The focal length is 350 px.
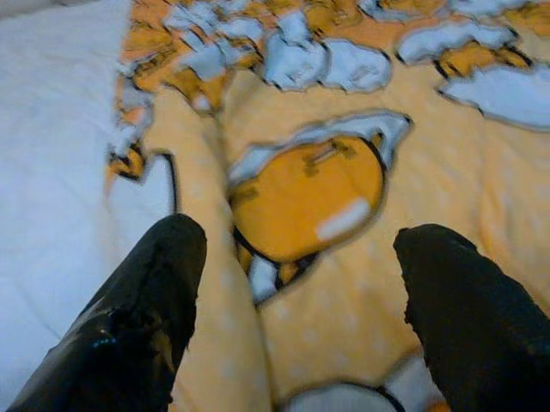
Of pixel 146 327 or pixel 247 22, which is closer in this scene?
pixel 146 327

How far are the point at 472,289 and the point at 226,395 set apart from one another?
179 mm

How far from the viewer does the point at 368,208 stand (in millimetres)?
272

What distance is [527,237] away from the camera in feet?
0.825

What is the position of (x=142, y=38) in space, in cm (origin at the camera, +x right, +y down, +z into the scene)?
(-24.9, -31.4, 65.7)

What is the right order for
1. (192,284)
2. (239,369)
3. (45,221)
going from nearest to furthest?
(192,284), (239,369), (45,221)

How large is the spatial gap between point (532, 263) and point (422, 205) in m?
0.082

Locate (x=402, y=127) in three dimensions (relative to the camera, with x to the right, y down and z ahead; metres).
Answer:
(0.123, -0.074, 0.336)

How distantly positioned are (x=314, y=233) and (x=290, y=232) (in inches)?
0.72

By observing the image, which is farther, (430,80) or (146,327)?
(430,80)

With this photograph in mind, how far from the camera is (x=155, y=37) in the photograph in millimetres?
642

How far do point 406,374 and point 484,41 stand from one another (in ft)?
1.353

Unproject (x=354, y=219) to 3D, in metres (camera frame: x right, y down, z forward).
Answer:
(0.061, 0.011, 0.268)

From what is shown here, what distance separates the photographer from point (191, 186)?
9.89 inches

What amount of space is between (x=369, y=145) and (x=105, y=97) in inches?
15.34

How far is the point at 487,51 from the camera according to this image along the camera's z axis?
41.9 centimetres

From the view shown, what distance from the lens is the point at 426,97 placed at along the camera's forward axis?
14.45 inches

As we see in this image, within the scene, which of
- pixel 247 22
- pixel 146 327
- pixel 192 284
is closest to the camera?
pixel 146 327

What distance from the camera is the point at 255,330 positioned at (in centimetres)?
23.1

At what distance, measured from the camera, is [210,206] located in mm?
244

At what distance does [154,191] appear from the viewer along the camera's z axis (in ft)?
0.843
